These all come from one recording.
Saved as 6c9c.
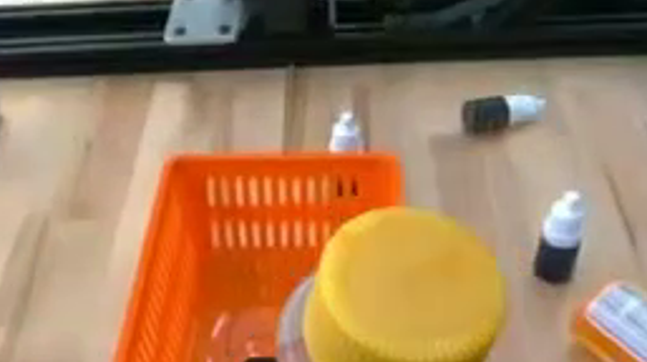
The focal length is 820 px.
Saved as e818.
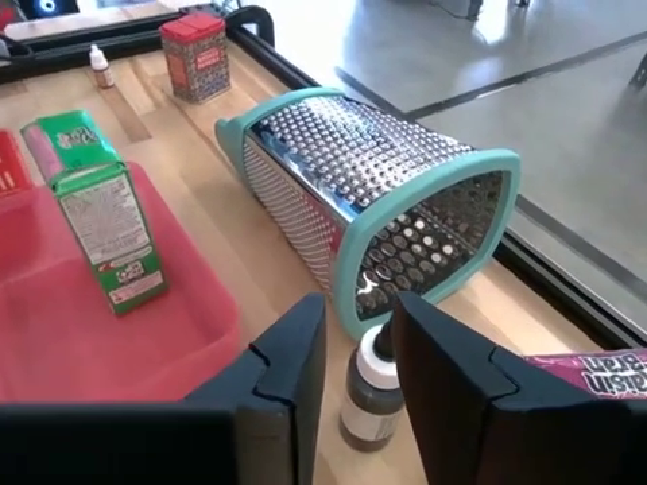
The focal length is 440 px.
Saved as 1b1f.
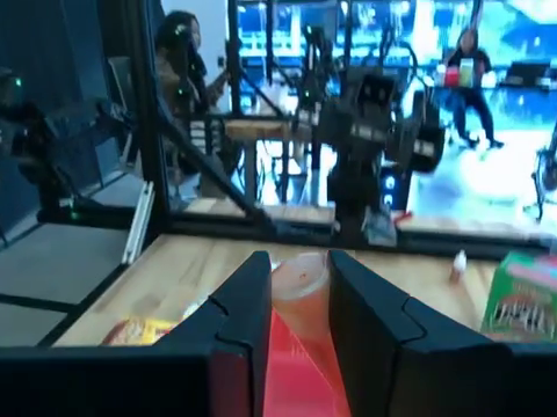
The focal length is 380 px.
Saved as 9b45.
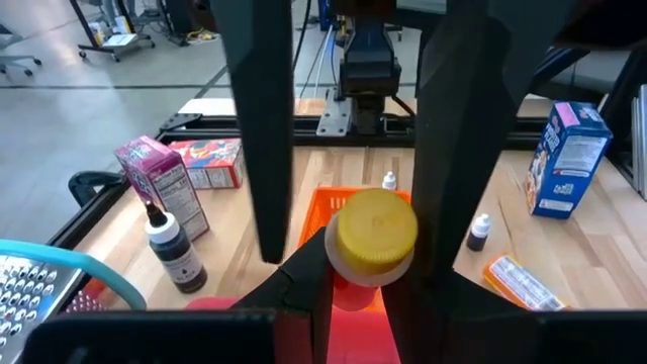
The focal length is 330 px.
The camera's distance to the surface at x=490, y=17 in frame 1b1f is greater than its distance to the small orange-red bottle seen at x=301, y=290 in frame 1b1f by 136 inches.
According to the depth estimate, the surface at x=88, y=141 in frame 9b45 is 94 inches from the camera.
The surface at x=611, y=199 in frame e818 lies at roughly 72 inches from the camera.
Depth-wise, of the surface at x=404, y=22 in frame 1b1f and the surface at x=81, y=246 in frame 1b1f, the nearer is the surface at x=81, y=246 in frame 1b1f.
